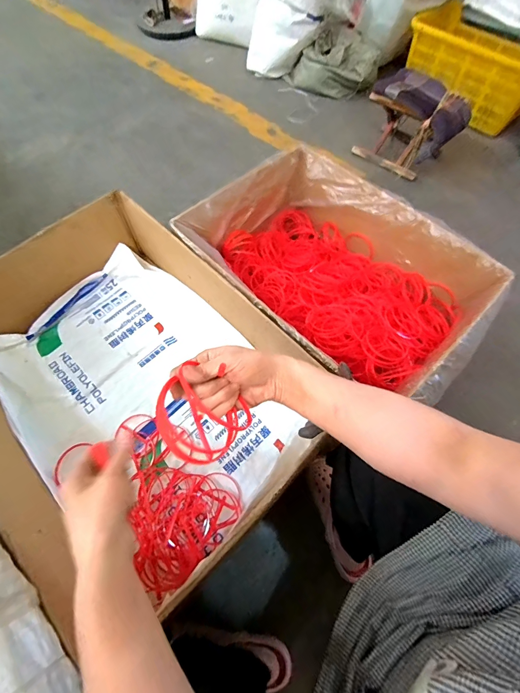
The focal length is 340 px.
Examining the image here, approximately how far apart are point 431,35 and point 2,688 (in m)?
2.101

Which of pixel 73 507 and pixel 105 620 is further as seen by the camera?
pixel 73 507

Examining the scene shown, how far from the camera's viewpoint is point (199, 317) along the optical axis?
0.784 metres

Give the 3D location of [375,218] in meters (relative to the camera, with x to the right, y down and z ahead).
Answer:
(0.276, -0.305, 0.813)

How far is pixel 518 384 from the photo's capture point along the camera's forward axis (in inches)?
40.47

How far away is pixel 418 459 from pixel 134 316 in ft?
2.171

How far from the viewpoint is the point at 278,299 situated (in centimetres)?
78.5

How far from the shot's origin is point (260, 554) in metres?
0.738

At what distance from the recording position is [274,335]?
0.606 metres

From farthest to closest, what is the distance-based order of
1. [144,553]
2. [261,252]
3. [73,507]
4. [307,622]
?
[261,252] → [307,622] → [144,553] → [73,507]

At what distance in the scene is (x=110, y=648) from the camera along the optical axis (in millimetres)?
258

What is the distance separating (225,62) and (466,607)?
2103 mm

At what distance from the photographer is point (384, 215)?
792mm

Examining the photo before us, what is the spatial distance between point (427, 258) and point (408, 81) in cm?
91.9

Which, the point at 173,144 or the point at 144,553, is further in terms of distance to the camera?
the point at 173,144

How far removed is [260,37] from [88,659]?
2087mm

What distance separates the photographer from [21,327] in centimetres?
76.1

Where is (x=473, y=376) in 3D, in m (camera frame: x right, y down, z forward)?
(0.645, 0.091, 1.031)

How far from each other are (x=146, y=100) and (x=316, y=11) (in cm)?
78.3

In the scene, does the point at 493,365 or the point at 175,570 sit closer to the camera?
the point at 175,570

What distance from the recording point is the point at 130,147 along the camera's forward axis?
131.8 cm

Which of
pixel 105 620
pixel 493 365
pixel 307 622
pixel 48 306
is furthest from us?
pixel 493 365

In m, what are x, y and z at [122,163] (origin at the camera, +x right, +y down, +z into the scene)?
(-0.522, -0.693, 1.292)
